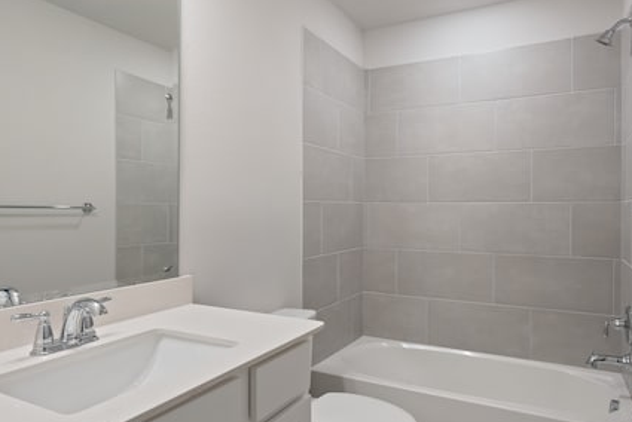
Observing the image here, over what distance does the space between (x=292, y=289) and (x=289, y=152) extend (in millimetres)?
699

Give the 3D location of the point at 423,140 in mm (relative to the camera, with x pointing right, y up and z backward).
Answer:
(693, 451, -2696)

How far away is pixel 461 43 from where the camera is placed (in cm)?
258

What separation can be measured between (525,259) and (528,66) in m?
1.12

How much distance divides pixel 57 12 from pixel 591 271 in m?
2.61

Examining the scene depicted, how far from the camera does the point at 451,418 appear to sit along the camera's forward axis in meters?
1.93

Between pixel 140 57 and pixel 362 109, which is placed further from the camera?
pixel 362 109

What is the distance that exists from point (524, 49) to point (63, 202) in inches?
95.2

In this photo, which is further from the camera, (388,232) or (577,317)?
(388,232)

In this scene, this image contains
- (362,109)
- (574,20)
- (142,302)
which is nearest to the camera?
(142,302)

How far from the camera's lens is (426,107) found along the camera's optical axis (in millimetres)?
2685

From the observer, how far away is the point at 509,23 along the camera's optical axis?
2.45m

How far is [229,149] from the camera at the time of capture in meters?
1.82

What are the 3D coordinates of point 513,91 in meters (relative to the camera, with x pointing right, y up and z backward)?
(1.16, 0.70, -2.43)

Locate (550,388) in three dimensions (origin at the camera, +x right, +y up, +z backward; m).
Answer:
(1.30, -0.98, -2.25)

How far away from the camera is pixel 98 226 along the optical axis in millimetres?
1363

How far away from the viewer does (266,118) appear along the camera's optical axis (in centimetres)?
204

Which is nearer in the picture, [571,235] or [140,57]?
[140,57]

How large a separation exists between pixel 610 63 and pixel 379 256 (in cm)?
172

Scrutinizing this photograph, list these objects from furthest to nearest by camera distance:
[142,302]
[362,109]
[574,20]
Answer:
[362,109] > [574,20] > [142,302]

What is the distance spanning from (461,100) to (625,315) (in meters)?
1.46

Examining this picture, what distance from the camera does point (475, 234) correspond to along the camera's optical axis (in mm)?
2555

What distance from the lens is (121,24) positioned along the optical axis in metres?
1.43
